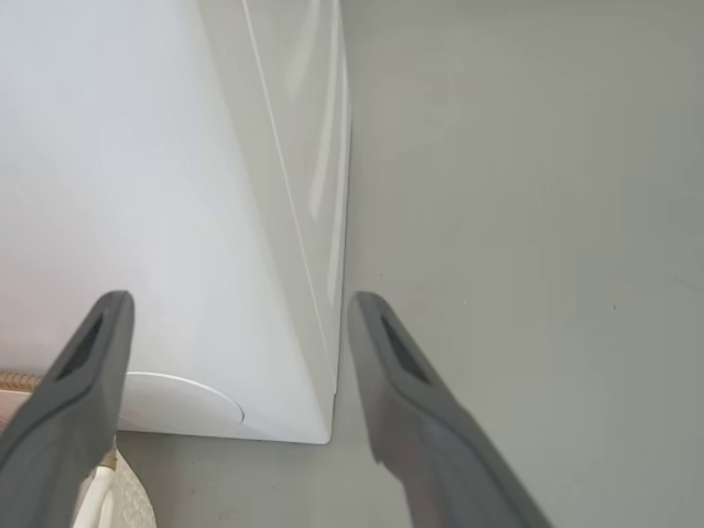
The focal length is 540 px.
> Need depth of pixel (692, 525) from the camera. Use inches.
17 inches
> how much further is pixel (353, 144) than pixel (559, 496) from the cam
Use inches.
11 inches
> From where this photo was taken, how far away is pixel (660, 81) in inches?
29 inches
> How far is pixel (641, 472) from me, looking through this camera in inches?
17 inches
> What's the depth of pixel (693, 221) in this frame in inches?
23 inches
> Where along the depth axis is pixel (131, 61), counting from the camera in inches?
7 inches
